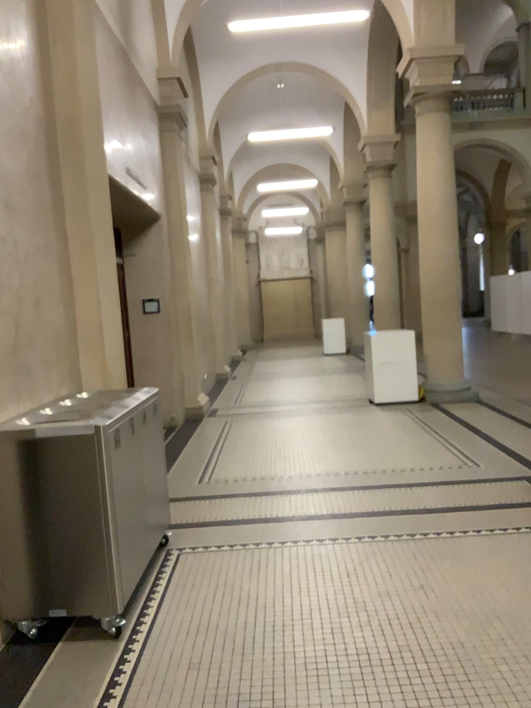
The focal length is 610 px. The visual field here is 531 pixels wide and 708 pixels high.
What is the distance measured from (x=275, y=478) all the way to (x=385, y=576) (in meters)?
1.82

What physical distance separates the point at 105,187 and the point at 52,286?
1.16m

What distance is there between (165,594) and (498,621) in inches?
64.1

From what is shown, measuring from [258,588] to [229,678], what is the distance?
28.9 inches

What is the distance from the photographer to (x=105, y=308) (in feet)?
14.2

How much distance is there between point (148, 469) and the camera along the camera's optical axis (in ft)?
11.4

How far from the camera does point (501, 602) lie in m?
2.85

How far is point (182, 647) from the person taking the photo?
2684 mm

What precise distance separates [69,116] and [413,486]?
358 centimetres

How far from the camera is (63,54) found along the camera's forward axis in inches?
160

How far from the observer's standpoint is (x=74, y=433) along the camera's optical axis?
2.72m

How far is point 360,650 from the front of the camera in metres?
2.56

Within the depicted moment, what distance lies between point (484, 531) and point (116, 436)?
228 centimetres

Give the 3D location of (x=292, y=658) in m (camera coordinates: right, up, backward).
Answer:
(0.11, -1.28, -2.55)

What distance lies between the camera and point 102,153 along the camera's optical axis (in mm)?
4500

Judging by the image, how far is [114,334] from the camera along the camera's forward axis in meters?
4.41

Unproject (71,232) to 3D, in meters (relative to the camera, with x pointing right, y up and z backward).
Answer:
(-1.31, 0.82, -4.09)

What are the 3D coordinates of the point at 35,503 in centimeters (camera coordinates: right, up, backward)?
(-106, -69, -279)

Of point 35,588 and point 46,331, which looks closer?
point 35,588

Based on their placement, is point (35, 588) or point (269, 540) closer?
point (35, 588)
